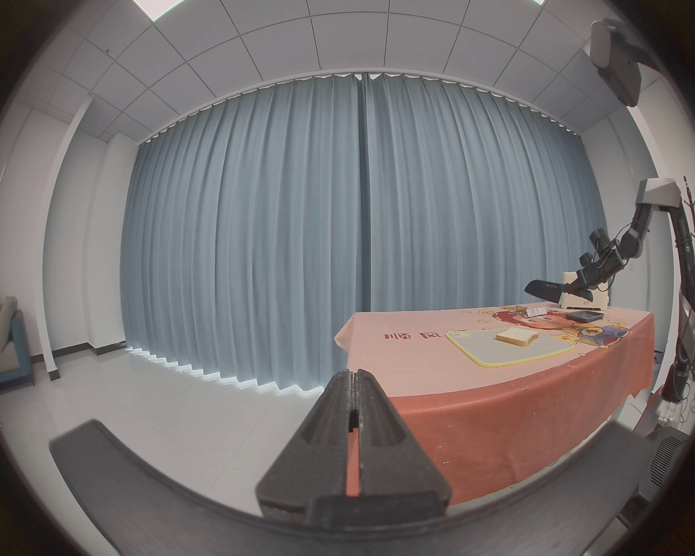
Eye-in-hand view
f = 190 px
> I need to know: is the spot at pixel (408, 143) nearer the camera than the spot at pixel (460, 367) is? (yes/no)
No
> Please report the distance between the lens and the spot at pixel (407, 376). Measure in millimetres. Roughly is fine. Reply in plain English.
Roughly 255 mm from the viewpoint.
> How far does the spot at pixel (350, 144) lie from the point of view of this shot, in millimetres? Roughly is fine. Reply in plain English.
Its depth is about 1245 mm.
